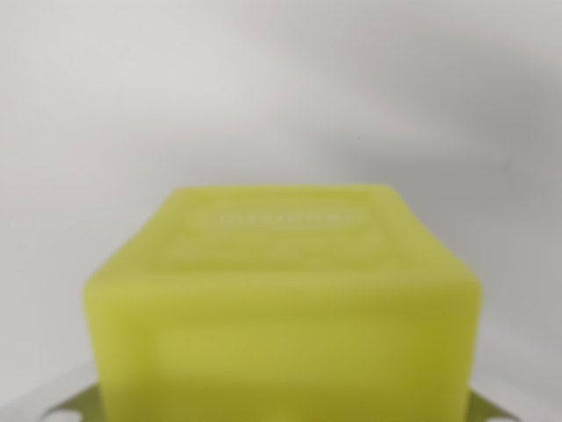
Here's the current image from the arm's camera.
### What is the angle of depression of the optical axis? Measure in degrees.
75

